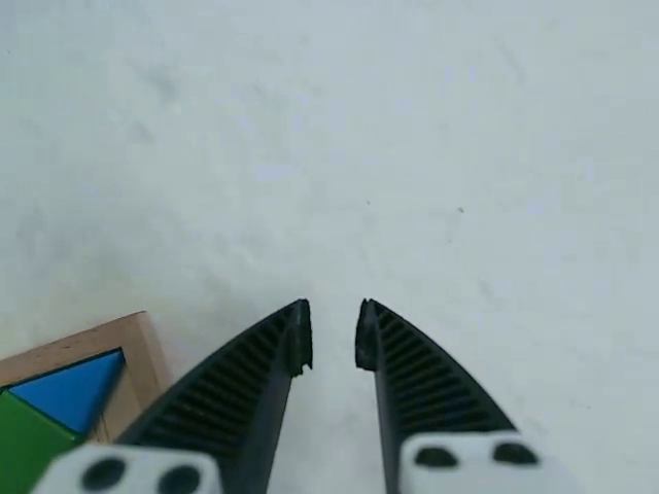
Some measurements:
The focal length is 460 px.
Comparing the point at (x=13, y=159) and the point at (x=530, y=290), the more distant object is the point at (x=13, y=159).
Comparing the point at (x=618, y=407) and the point at (x=166, y=232), the more distant object is the point at (x=166, y=232).
The point at (x=429, y=189) appears at a camera distance of 17.2 cm.
Taking depth into account, the point at (x=506, y=21) and the point at (x=13, y=159) are 20.4 cm apart.
The depth of the point at (x=319, y=435) is 17.1 cm.
